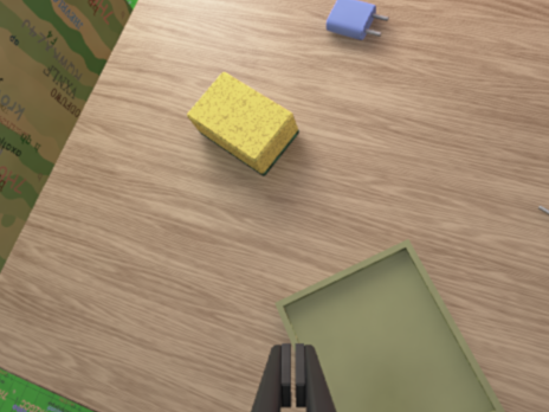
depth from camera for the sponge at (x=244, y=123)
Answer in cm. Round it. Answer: 45
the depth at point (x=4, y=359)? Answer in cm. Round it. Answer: 47
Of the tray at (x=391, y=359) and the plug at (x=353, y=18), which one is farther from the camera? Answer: plug
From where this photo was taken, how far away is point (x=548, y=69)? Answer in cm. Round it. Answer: 45
